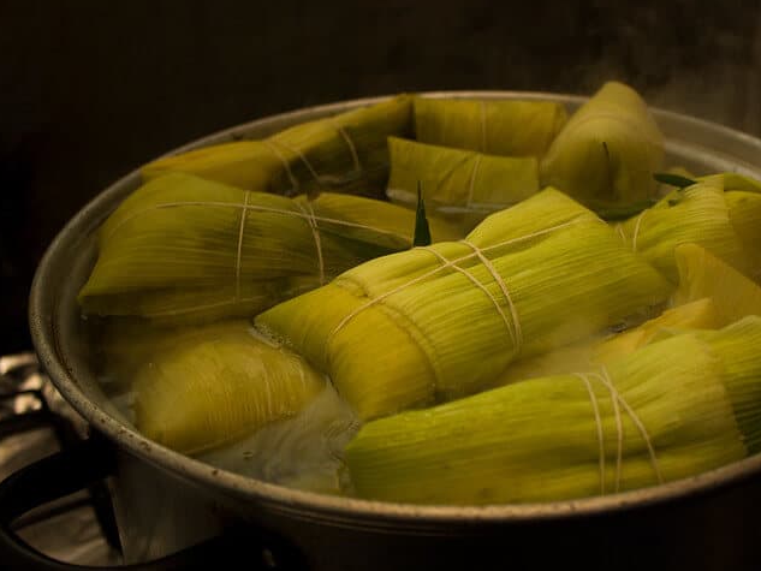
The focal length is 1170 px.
What is the distance between the green leaf near (421, 220) and the wrapped bundle near (584, 427), measured point to point (inches)?
6.1 inches
Work out whether the green leaf near (421, 220) or the wrapped bundle near (584, 427) is the more distant one.
the green leaf
